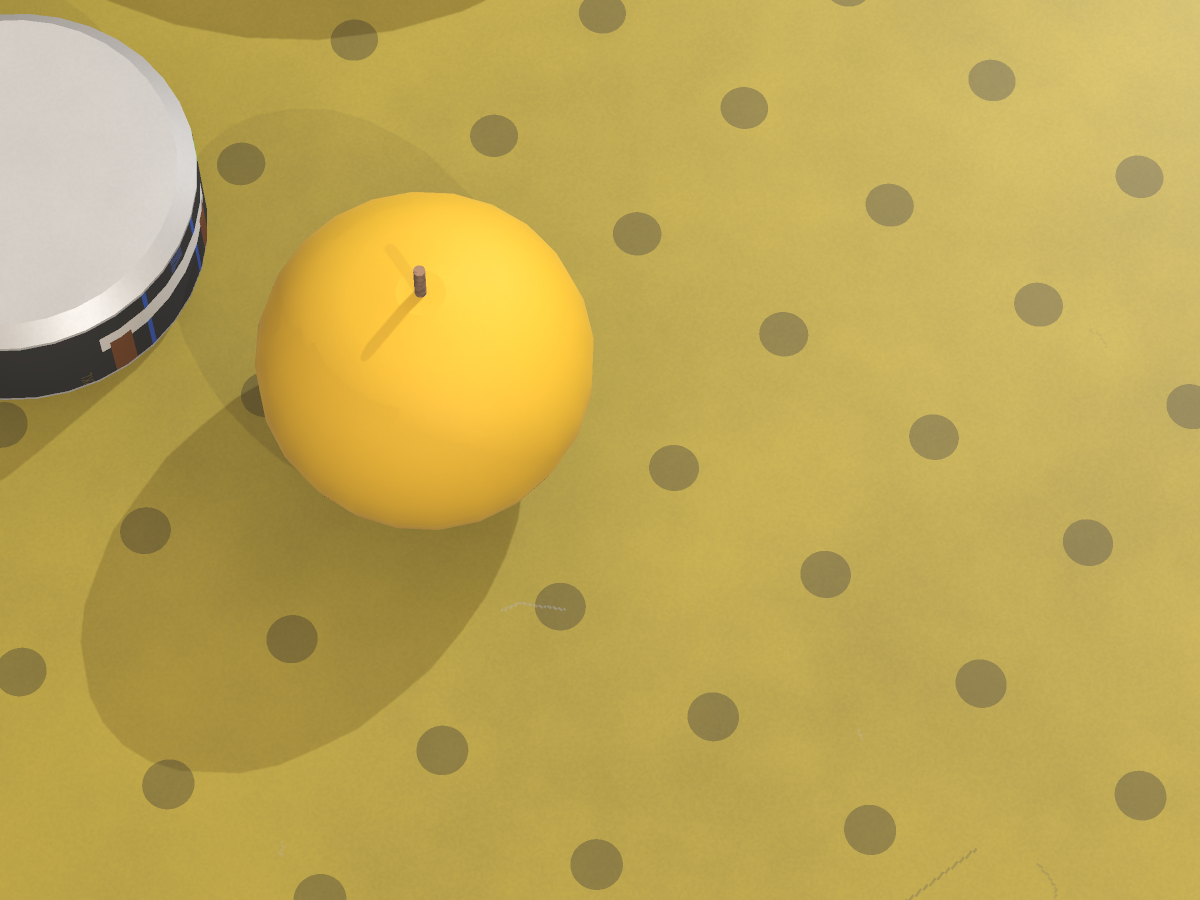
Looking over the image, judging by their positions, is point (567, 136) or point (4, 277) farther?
point (567, 136)

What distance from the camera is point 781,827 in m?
0.73

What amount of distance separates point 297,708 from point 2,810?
0.07m

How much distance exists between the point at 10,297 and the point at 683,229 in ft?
0.52

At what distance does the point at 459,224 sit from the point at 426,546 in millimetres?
80

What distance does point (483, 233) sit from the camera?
720 mm

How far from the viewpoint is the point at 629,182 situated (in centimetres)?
79.7

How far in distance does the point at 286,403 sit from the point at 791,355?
12.7 centimetres

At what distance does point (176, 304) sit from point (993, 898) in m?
0.23

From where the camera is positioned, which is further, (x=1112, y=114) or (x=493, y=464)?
(x=1112, y=114)

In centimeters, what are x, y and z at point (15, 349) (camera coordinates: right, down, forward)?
(-12.8, -2.2, 74.3)

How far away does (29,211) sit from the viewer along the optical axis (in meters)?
0.75

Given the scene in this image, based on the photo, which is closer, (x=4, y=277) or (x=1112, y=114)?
(x=4, y=277)

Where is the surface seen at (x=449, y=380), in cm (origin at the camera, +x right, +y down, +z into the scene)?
(-3.1, -1.4, 70.6)

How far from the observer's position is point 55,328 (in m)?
0.74

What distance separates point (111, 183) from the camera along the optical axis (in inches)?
29.72

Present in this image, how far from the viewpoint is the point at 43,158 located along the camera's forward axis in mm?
757

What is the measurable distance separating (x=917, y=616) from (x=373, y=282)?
14.6 centimetres

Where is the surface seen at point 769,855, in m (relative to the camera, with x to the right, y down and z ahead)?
(0.037, 0.088, 0.733)

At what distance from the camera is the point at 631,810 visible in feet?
2.42

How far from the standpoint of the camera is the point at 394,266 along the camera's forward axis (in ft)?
2.34
